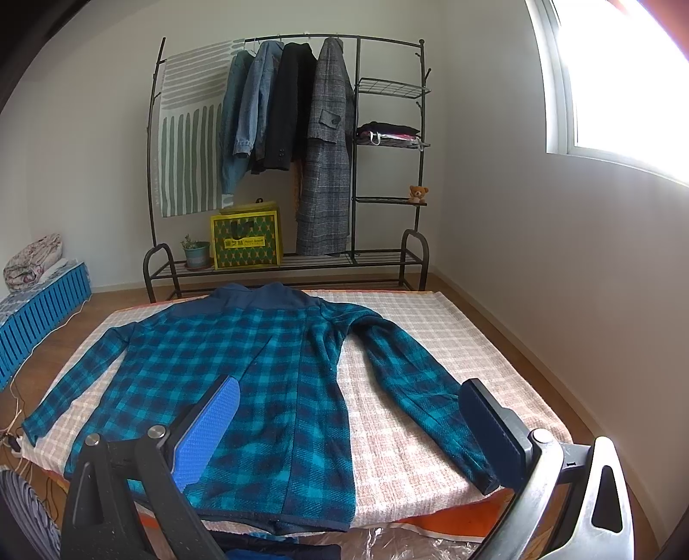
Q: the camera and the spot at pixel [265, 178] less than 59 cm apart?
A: no
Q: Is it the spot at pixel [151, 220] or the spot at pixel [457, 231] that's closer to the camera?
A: spot at pixel [151, 220]
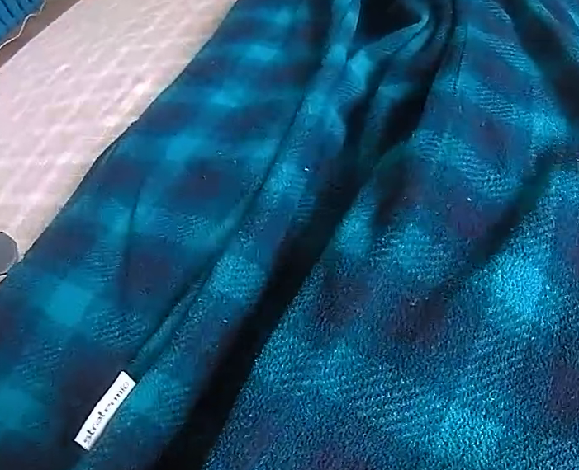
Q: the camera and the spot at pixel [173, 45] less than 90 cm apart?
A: yes
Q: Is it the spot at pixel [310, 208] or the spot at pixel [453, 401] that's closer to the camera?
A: spot at pixel [453, 401]
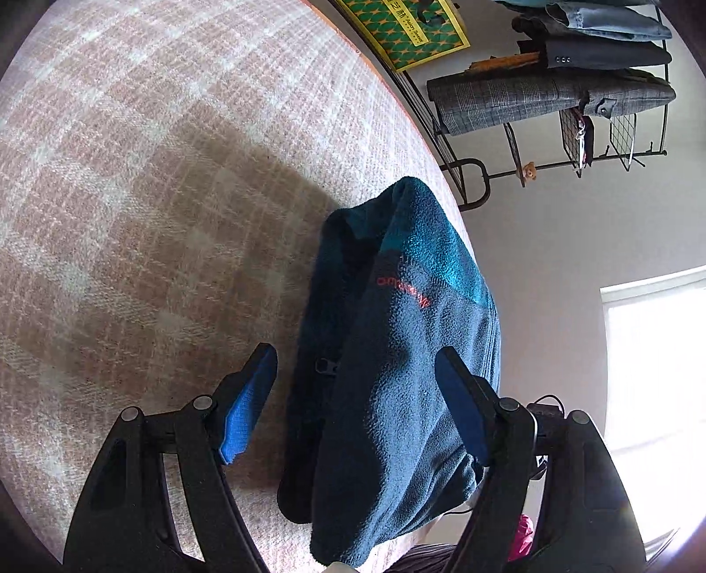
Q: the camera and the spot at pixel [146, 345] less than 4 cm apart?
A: no
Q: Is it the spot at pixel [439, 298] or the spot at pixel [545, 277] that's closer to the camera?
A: spot at pixel [439, 298]
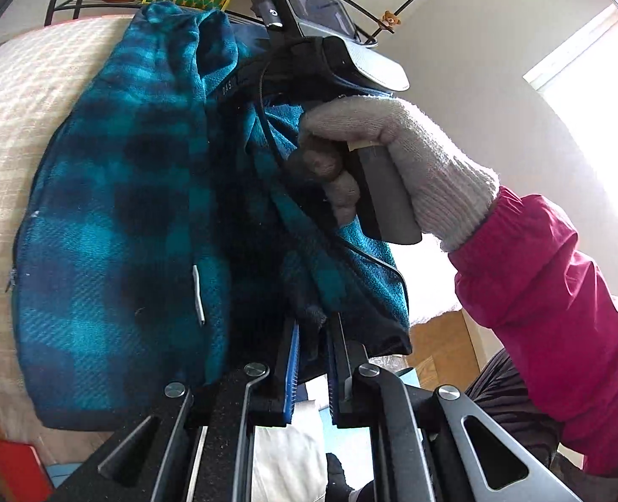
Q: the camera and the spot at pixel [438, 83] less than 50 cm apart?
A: no
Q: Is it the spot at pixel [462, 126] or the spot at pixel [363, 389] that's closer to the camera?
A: spot at pixel [363, 389]
